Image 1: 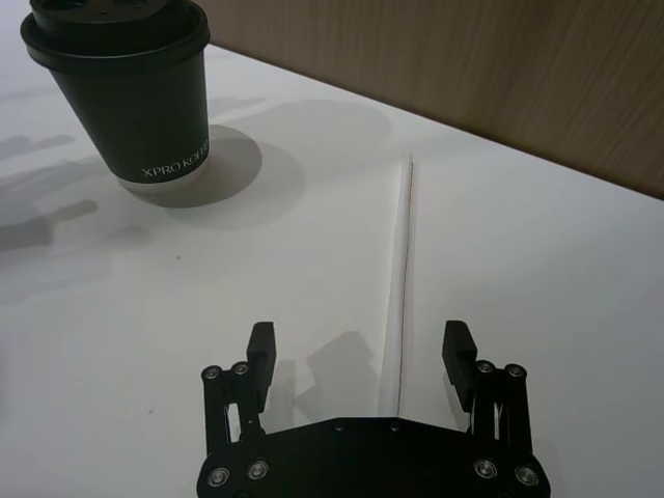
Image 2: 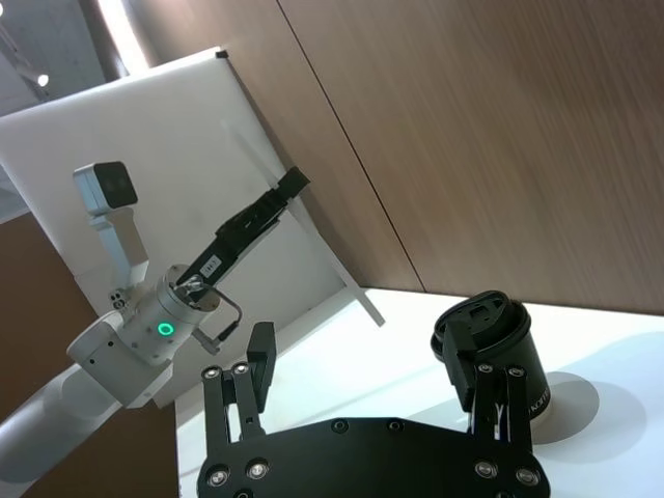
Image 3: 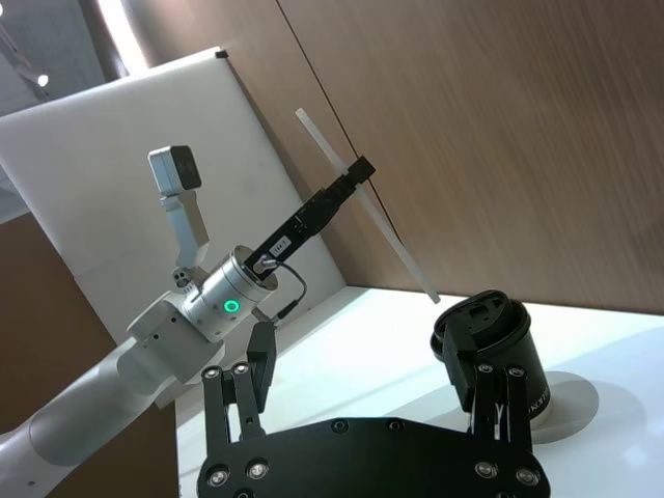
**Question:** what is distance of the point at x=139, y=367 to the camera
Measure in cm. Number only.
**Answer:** 37.9

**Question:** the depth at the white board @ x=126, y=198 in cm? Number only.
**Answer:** 87.3

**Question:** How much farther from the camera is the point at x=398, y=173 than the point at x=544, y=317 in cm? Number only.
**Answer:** 15.6

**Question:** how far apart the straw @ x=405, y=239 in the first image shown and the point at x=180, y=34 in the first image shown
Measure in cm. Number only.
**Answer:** 16.9

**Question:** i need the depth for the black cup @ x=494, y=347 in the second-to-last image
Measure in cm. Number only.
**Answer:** 32.5

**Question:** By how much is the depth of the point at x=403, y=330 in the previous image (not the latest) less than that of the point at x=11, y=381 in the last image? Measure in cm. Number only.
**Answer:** 13.8

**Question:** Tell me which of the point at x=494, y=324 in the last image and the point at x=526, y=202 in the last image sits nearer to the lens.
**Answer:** point at x=494, y=324 in the last image

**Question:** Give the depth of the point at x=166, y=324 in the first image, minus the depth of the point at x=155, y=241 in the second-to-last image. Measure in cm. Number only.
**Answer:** -69.1

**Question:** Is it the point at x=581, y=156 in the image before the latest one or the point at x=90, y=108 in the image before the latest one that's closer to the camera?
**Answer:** point at x=581, y=156 in the image before the latest one

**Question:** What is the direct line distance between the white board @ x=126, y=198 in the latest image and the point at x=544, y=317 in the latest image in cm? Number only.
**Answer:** 82.3

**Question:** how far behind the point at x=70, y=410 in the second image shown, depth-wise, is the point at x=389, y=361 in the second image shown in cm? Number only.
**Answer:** 22.6

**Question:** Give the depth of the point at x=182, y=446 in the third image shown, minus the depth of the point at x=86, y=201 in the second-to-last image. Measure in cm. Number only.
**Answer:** 32.9

